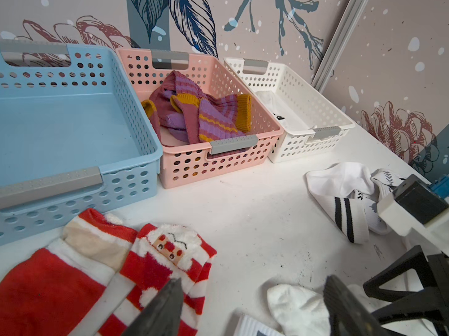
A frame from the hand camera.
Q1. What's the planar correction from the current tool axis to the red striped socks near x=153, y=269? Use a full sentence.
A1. The sideways and vertical offset from the gripper's axis to the red striped socks near x=153, y=269 is 3.9 in to the left and 3.8 in down.

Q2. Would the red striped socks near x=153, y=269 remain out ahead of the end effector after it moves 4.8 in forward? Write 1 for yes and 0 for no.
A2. 0

